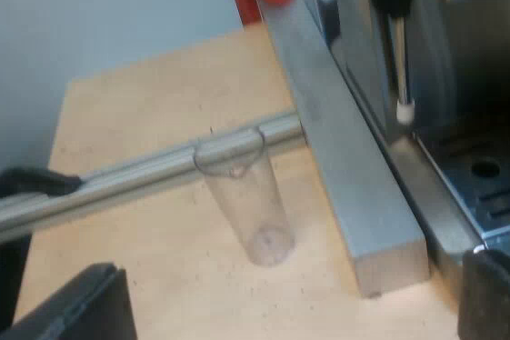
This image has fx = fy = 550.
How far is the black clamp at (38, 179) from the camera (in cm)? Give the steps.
Physical span ≈ 2.4 cm
Endpoints: (38, 168), (39, 193)
Span in the image = √((39 − 38)² + (193 − 168)²) = 25 px
Depth = focal length × physical span ÷ span in the image = 550 × 2.4 ÷ 25 = 52.8 cm
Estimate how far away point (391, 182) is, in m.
0.40
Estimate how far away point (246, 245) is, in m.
0.42
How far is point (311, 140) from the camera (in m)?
0.46
